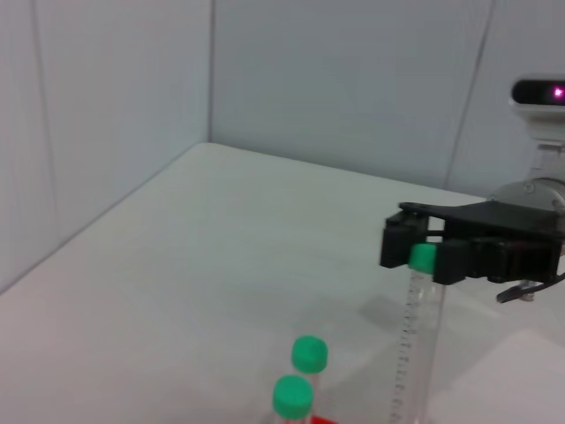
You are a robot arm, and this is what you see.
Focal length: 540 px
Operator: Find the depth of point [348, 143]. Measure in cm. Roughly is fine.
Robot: The camera is 82 centimeters from point [348, 143].
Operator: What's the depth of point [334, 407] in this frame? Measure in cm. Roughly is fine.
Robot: 42 centimeters.
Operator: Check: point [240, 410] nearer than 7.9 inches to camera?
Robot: No.
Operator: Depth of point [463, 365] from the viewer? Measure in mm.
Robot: 482 millimeters or so.
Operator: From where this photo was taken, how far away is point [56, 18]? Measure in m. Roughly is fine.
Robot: 0.47 meters.
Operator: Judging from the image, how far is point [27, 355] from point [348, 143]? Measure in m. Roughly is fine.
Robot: Looks like 0.54 meters.
